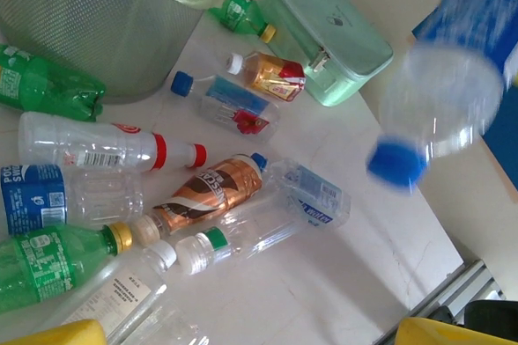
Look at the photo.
**Question:** Does dragging the green label at (47, 260) leftward take it away from the middle of the image?
1: no
2: yes
**Answer:** 2

**Question:** In a left-right flipped copy of this image, is the green label at (47, 260) to the right or left of the gripper?
1: right
2: left
**Answer:** 1

**Question:** Suppose a sheet of paper hides the photo's left half. Would most of the green bottle at (11, 77) be hidden?
1: yes
2: no
**Answer:** 1

**Question:** Using screen coordinates where y increases downward, is the dy needed to move a cursor from the green bottle at (11, 77) to the green label at (47, 260) negative or positive?
1: positive
2: negative
**Answer:** 1

**Question:** Suppose the image is mirrored so that its top and bottom trade places. Is the white label at (109, 305) then on the left or right side?
1: left
2: right
**Answer:** 1

**Question:** Would an arrow drawn from the gripper pointing away from the blue cap at (182, 83) aim to the right or left?
1: left
2: right
**Answer:** 2

